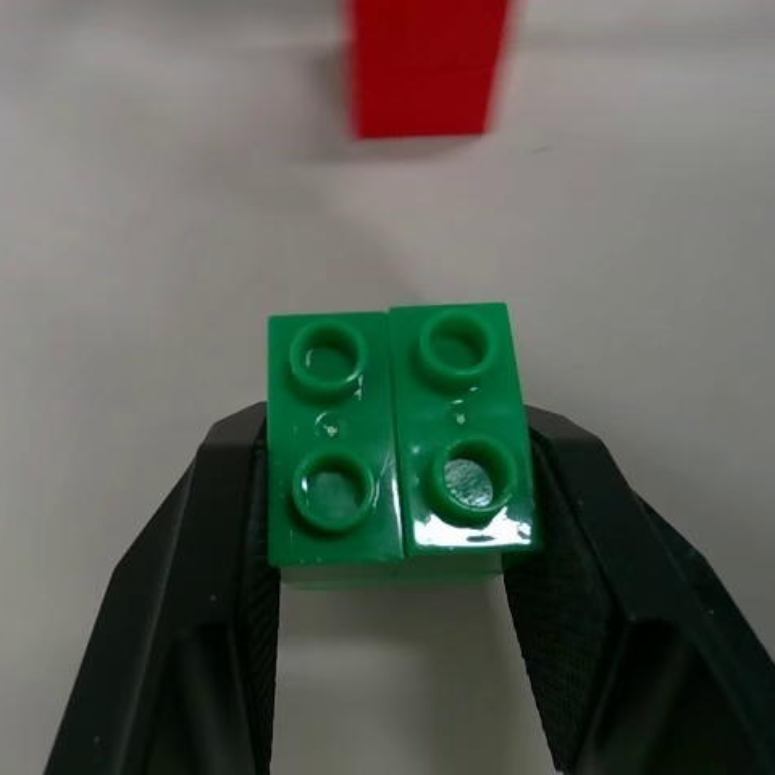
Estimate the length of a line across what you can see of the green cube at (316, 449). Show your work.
Real size ≈ 1.5 cm
Edge pixels: (269, 451), (392, 446)
Apparent size = √((392 − 269)² + (451 − 446)²) = 123 px
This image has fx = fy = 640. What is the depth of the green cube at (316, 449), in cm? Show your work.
Distance from the camera = focal length × real size / apparent size = 640 × 1.5 / 123 = 7.8 cm
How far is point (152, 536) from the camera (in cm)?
6.9
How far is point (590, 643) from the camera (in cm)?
6.2
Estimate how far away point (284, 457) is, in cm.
7.8
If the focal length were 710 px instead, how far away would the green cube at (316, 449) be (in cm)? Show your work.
Distance from the camera = focal length × real size / apparent size = 710 × 1.5 / 123 = 8.7 cm
